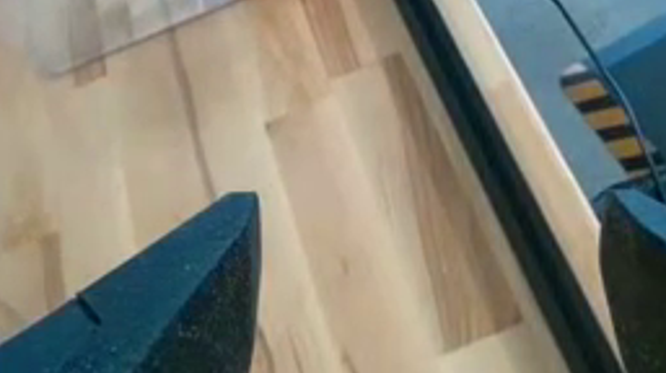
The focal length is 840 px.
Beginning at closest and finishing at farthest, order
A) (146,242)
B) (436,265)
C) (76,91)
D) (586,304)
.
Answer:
1. (586,304)
2. (436,265)
3. (146,242)
4. (76,91)

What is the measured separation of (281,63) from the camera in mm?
503

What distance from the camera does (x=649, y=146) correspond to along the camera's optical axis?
1218mm

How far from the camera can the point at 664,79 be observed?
128.3 cm

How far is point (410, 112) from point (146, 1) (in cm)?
21.3

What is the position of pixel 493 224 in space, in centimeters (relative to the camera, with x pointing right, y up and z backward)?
(8.0, -1.8, -41.6)

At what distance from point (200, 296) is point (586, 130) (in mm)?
1316

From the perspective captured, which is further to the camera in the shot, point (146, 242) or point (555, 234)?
point (146, 242)

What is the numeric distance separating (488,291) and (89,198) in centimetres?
23.9

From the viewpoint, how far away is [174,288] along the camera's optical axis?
80mm

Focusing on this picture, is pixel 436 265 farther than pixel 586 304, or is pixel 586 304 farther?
pixel 436 265

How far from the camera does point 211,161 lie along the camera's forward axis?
0.48 m

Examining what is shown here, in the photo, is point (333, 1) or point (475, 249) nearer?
point (475, 249)

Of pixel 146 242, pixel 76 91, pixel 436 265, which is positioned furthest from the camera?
pixel 76 91

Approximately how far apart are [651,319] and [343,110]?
0.39 meters

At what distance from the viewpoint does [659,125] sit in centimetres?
124.3

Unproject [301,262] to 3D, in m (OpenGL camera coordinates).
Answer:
(-0.015, -0.038, -0.438)

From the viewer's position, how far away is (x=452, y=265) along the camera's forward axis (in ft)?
1.36

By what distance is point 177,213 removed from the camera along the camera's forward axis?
1.560ft

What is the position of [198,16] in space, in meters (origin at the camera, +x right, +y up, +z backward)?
(-0.087, 0.111, -0.542)

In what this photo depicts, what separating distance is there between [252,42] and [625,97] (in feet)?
3.03

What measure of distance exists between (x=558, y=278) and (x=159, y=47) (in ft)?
0.96

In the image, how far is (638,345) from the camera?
3.73 inches
